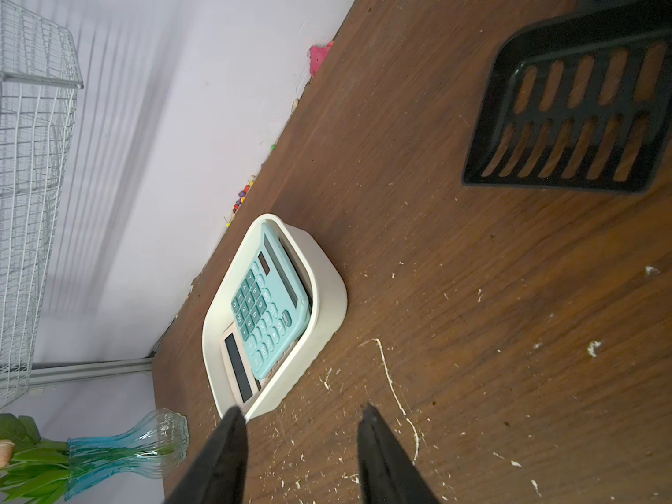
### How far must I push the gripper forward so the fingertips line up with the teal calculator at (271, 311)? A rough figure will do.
22cm

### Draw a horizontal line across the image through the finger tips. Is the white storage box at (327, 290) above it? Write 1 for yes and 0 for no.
1

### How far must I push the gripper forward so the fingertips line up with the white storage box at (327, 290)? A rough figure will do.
19cm

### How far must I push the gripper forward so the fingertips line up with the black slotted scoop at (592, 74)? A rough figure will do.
17cm

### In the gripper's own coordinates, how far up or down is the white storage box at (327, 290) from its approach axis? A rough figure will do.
7cm down

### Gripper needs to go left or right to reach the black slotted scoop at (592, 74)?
right

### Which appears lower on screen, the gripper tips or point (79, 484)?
point (79, 484)

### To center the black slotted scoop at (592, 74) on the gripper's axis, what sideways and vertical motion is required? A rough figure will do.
20cm right, 10cm up

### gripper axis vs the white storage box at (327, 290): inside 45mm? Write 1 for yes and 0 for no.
0

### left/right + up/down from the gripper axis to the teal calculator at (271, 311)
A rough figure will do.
3cm left, 12cm down

